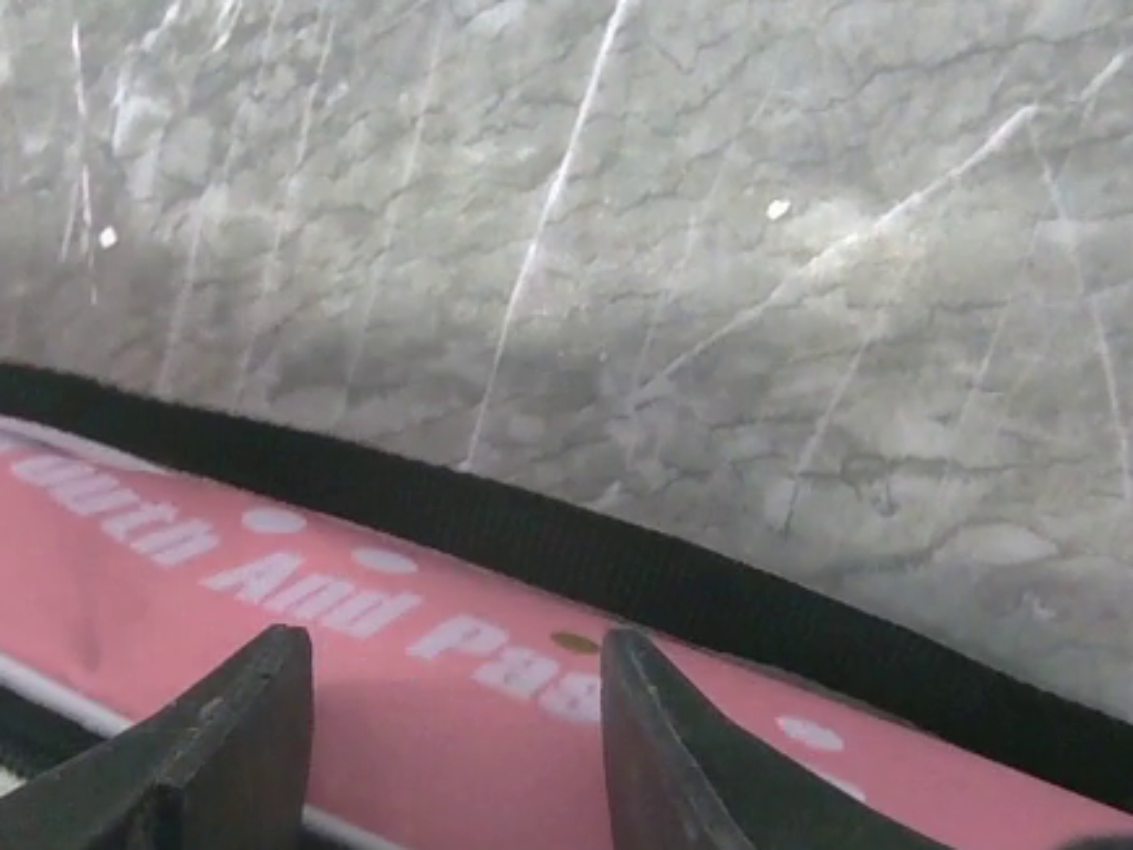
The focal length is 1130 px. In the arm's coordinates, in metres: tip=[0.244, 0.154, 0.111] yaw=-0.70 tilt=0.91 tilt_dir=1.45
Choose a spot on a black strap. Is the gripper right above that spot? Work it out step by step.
Black strap: at (682, 591)
Where the gripper would land: (569, 605)
Offset right in the picture ≈ -0.015 m (measured in the arm's xy plane; from this camera angle, the point appears right of the landing spot)
Offset up in the picture ≈ -0.012 m
Picture right, in the arm's axes = (cos(yaw), sin(yaw)) = (cos(-0.70), sin(-0.70)) = (0.765, -0.644)
Picture up, in the arm's axes = (-sin(yaw), cos(yaw)) = (0.644, 0.765)
Move = offset right · picture right + offset up · picture up = -0.015 · (0.765, -0.644) + (-0.012) · (0.644, 0.765) = (-0.019, 0.000) m
Goal = tip + move = (0.244, 0.154) + (-0.019, 0.000) = (0.225, 0.154) m
Length of the move = √((-0.019)² + 0.000²) = 0.019 m
Lined up (within 0.02 m)? 0.019 < 0.02, so yes
